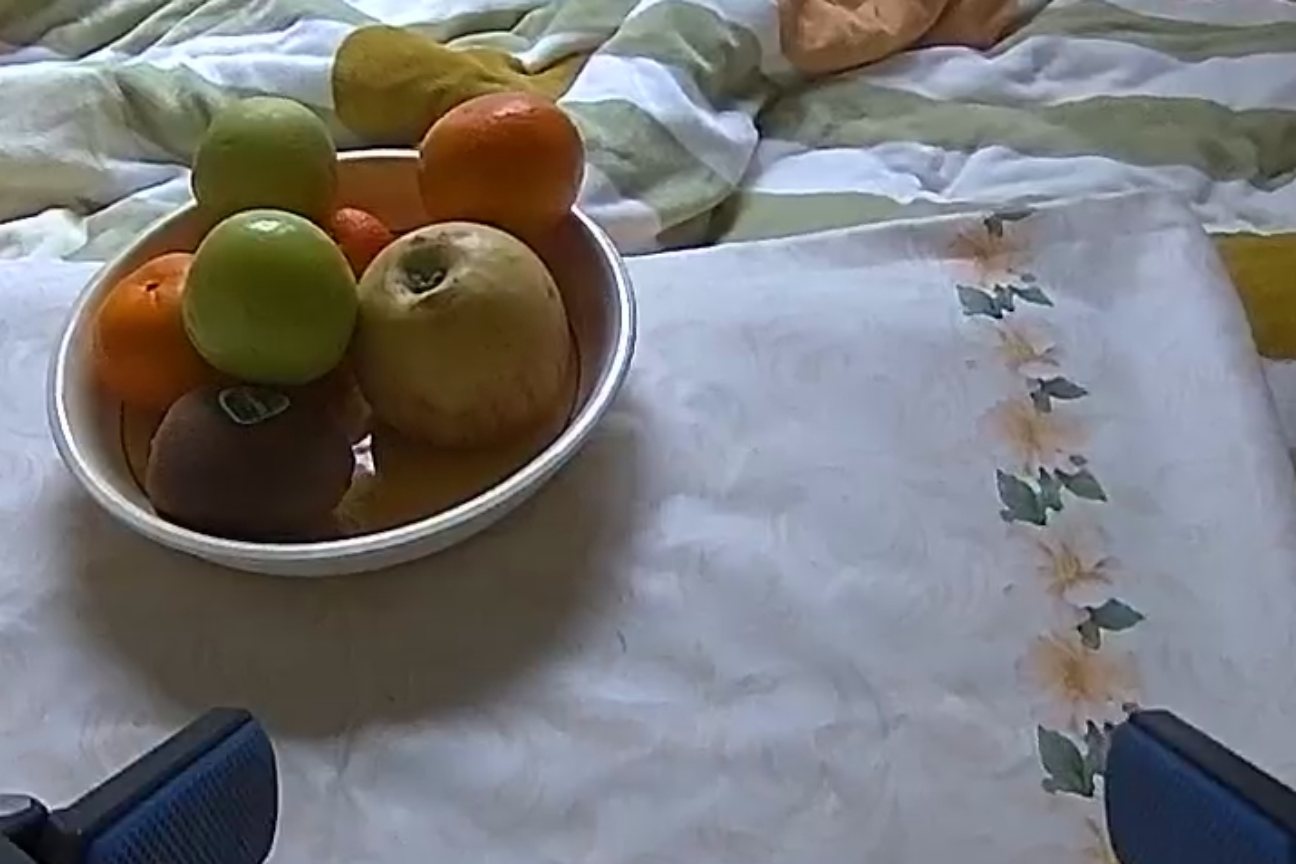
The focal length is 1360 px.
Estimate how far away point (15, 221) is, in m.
0.820
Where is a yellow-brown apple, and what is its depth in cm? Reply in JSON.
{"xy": [468, 336], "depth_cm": 39.9}
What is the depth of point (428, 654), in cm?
38.1
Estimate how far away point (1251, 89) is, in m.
0.899
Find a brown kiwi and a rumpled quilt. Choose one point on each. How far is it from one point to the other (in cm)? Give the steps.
Brown kiwi: pixel (260, 466), depth ≈ 38.0 cm
Rumpled quilt: pixel (120, 19), depth ≈ 96.0 cm
Difference across the image ≈ 44.7 cm
Depth difference = 96.0 - 38.0 = 58.0 cm
Distance = √(difference across the image² + depth difference²) = √(44.7² + 58.0²) = 73.2 cm
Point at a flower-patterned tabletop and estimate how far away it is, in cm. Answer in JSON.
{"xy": [809, 671], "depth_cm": 37.9}
